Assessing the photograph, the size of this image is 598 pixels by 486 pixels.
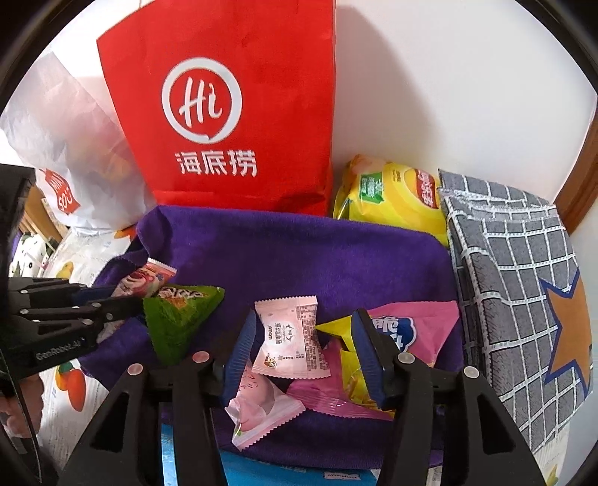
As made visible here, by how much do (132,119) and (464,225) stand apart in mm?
343

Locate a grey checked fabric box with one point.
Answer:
[516,292]

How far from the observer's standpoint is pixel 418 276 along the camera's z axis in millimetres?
196

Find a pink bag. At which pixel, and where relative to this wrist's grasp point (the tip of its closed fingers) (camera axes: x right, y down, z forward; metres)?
[419, 329], offset (0.070, 0.010, -0.004)

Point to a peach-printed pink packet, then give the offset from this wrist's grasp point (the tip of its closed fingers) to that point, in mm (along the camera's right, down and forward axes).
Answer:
(262, 408), offset (-28, 60, -9)

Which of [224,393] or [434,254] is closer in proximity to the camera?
[224,393]

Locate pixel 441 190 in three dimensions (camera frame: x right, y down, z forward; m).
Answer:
(0.146, -0.068, 0.207)

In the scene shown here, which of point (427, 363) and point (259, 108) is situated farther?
point (259, 108)

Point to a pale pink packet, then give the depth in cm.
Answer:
(288, 337), 15.9 cm

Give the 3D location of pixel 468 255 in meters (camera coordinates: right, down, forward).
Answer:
(0.141, 0.000, 0.161)

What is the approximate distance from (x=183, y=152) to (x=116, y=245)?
18.3 cm

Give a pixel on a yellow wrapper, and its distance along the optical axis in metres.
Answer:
(336, 329), 0.145 metres

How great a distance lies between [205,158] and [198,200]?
61 mm

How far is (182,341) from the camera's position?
15.3 centimetres

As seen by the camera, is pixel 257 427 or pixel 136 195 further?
pixel 136 195

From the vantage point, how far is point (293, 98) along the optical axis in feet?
0.447

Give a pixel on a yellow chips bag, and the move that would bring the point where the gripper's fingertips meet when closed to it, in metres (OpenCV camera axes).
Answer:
(392, 198), offset (0.094, -0.097, 0.099)

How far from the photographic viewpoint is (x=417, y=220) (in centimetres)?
22.2

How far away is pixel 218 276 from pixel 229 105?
0.158 metres

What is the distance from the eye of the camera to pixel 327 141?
0.164 metres

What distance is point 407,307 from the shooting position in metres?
0.138

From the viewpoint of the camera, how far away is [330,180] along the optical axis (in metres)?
0.215

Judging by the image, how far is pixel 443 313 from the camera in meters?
0.130
